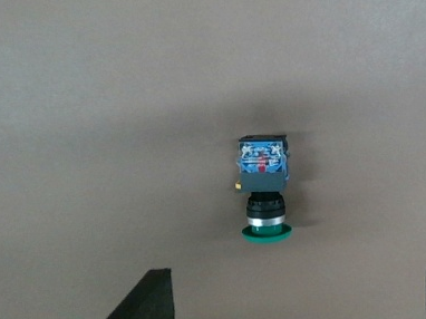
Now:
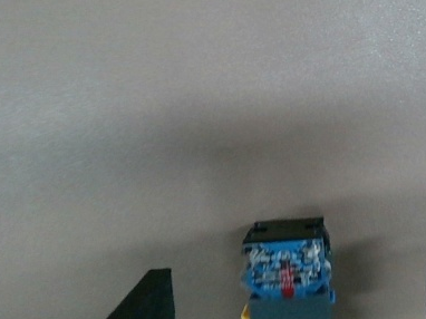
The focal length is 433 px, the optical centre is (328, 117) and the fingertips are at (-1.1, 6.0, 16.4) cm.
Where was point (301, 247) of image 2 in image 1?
[270, 145]
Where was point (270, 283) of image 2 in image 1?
[252, 163]
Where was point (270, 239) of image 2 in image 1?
[253, 140]
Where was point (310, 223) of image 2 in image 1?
[277, 136]
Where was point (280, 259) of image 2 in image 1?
[258, 150]
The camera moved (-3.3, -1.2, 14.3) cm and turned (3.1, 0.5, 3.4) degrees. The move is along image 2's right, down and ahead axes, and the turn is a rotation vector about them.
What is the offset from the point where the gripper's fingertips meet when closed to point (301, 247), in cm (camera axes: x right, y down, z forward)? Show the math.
In image 1: (270, 145)
Lens distortion: small
Corrected for the turn = (270, 145) rotated by (-3.1, -0.5, -3.4) degrees = (268, 172)
Parallax in y = 172 - 247 = -75 px
Pixels from centre = 172 - 117 = 55 px
Depth = (focal length * move down - pixels from centre * move ahead) / parallax = (433 * (-1.2) - 55 * 14.3) / (-75) = (-519.6 - 786.5) / (-75) = -1306.1 / (-75) = 17.4 cm
Right of the camera = (x - centre x) * depth / focal length = (301 - 328) * 17.4 / 433 = -1.1 cm
Down from the camera = (y - centre y) * depth / focal length = (247 - 117) * 17.4 / 433 = 5.2 cm
Offset = (right, down, depth) - fingertips = (-1.1, 5.2, 17.4) - (-1.1, 6.0, 16.4) = (0.0, -0.8, 1.0) cm
Between the fingers? maybe
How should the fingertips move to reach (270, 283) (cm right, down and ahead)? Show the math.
In image 1: (252, 163)
Lens distortion: small
Corrected for the turn = (252, 163) rotated by (-3.1, -0.5, -3.4) degrees = (251, 192)
Parallax in y = 192 - 283 = -91 px
Pixels from centre = 192 - 117 = 75 px
Depth = (focal length * move down - pixels from centre * move ahead) / parallax = (433 * (-1.2) - 75 * 14.3) / (-91) = (-519.6 - 1072.5) / (-91) = -1592.1 / (-91) = 17.5 cm
Right of the camera = (x - centre x) * depth / focal length = (270 - 328) * 17.5 / 433 = -2.3 cm
Down from the camera = (y - centre y) * depth / focal length = (283 - 117) * 17.5 / 433 = 6.7 cm
Offset = (right, down, depth) - fingertips = (-2.3, 6.7, 17.5) - (-1.1, 6.0, 16.4) = (-1.2, 0.7, 1.1) cm
Between the fingers? maybe
